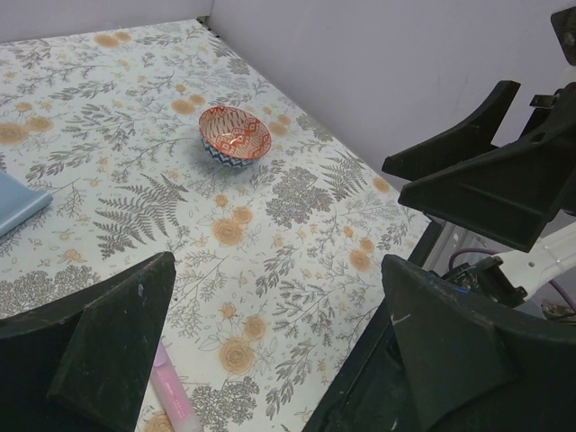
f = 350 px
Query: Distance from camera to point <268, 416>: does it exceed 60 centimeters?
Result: no
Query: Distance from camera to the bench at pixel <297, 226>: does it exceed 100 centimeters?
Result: no
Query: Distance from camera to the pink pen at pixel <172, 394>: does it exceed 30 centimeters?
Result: yes
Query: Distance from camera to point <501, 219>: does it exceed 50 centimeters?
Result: no
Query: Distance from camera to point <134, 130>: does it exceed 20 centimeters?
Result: yes
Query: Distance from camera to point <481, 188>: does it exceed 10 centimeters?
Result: yes
